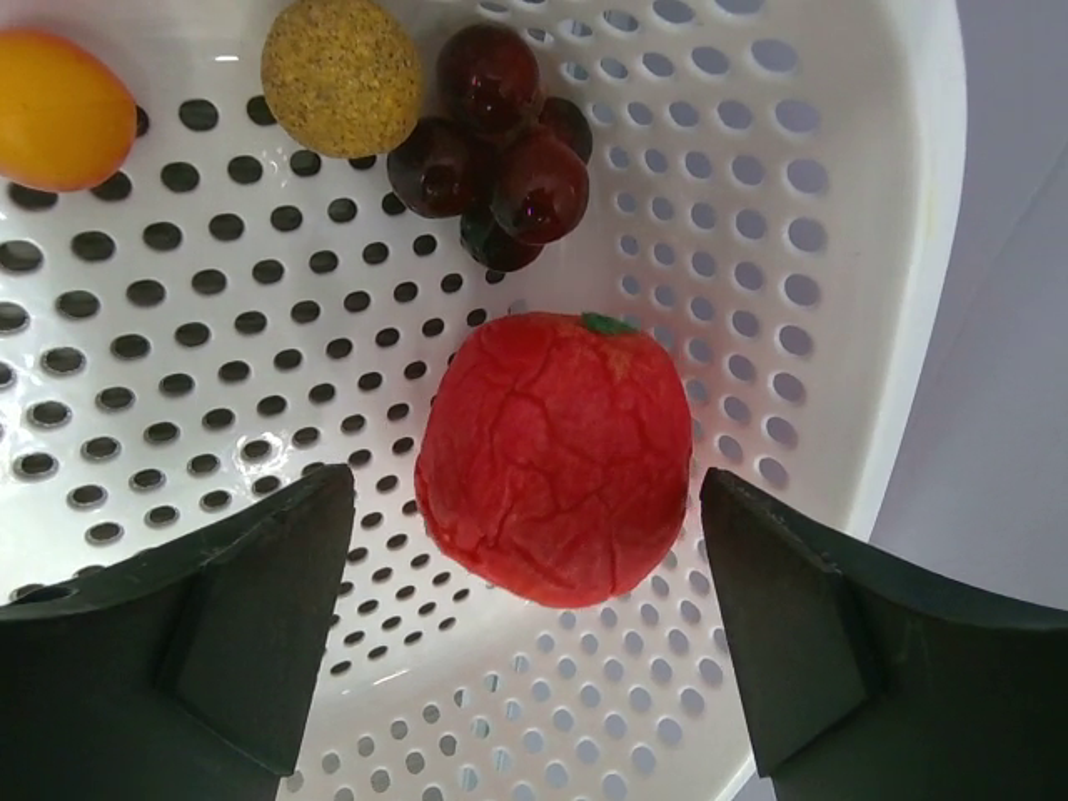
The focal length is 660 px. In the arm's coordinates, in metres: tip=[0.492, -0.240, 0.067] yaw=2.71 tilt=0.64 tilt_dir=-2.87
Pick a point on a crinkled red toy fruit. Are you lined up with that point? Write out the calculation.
Crinkled red toy fruit: at (554, 463)
Where the gripper would land if it went straight down: (524, 478)
Offset right in the picture ≈ 0.000 m
Offset up in the picture ≈ 0.012 m
Picture right, in the arm's axes = (cos(yaw), sin(yaw)) = (cos(2.71), sin(2.71)) = (-0.908, 0.418)
Picture up, in the arm's axes = (-sin(yaw), cos(yaw)) = (-0.418, -0.908)
Move = offset right * picture right + offset up * picture up = 0.000 * (-0.908, 0.418) + 0.012 * (-0.418, -0.908) = (-0.005, -0.011) m
New position = tip + move = (0.492, -0.240) + (-0.005, -0.011) = (0.487, -0.251) m
Length of the move = sqrt((-0.005)^2 + (-0.011)^2) = 0.012 m
Lined up (within 0.02 m)? 0.012 < 0.02, so yes
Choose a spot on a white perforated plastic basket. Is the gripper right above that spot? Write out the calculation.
White perforated plastic basket: at (227, 321)
Where the gripper would land if it went straight down: (524, 478)
Offset right in the picture ≈ -0.052 m
Offset up in the picture ≈ 0.033 m
Picture right, in the arm's axes = (cos(yaw), sin(yaw)) = (cos(2.71), sin(2.71)) = (-0.908, 0.418)
Picture up, in the arm's axes = (-sin(yaw), cos(yaw)) = (-0.418, -0.908)
Move = offset right * picture right + offset up * picture up = -0.052 * (-0.908, 0.418) + 0.033 * (-0.418, -0.908) = (0.033, -0.052) m
New position = tip + move = (0.492, -0.240) + (0.033, -0.052) = (0.525, -0.292) m
Length of the move = sqrt(0.033^2 + (-0.052)^2) = 0.062 m
Lined up (within 0.02 m)? 0.062 >= 0.02, so no
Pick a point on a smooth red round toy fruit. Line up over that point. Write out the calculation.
Smooth red round toy fruit: at (539, 204)
Where the gripper would land if it went straight down: (524, 478)
Offset right in the picture ≈ 0.005 m
Offset up in the picture ≈ 0.060 m
Picture right, in the arm's axes = (cos(yaw), sin(yaw)) = (cos(2.71), sin(2.71)) = (-0.908, 0.418)
Picture up, in the arm's axes = (-sin(yaw), cos(yaw)) = (-0.418, -0.908)
Move = offset right * picture right + offset up * picture up = 0.005 * (-0.908, 0.418) + 0.060 * (-0.418, -0.908) = (-0.030, -0.052) m
New position = tip + move = (0.492, -0.240) + (-0.030, -0.052) = (0.462, -0.292) m
Length of the move = sqrt((-0.030)^2 + (-0.052)^2) = 0.060 m
Lined up before the move (within 0.02 m)? 0.060 >= 0.02, so no
